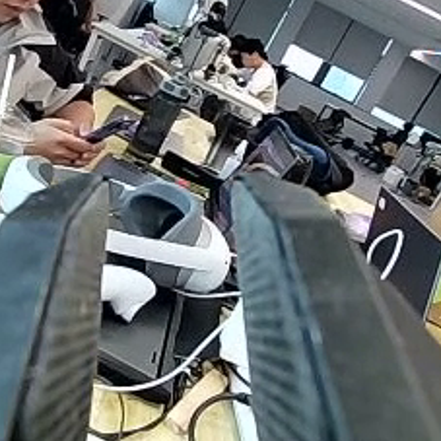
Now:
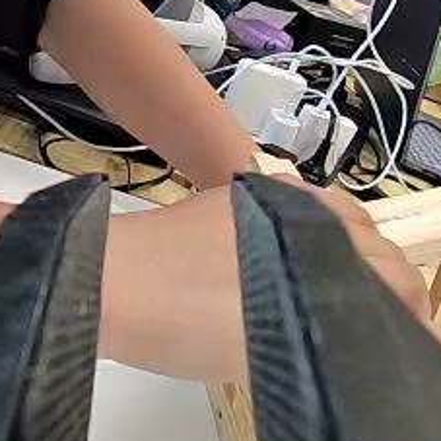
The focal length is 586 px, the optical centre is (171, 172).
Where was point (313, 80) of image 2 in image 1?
hidden
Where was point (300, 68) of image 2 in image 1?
hidden
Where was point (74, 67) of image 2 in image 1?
hidden
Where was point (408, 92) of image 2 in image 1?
hidden
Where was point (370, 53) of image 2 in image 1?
hidden
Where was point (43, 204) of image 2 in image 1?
on the gripper
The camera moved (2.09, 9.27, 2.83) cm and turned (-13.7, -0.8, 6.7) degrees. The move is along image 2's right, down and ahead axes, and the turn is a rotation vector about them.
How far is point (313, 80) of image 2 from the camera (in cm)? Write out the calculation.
In image 1: hidden, so can't triangulate
Depth ≈ 71.9 cm
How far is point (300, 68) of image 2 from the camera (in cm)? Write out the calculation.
In image 1: hidden, so can't triangulate
Depth ≈ 69.9 cm
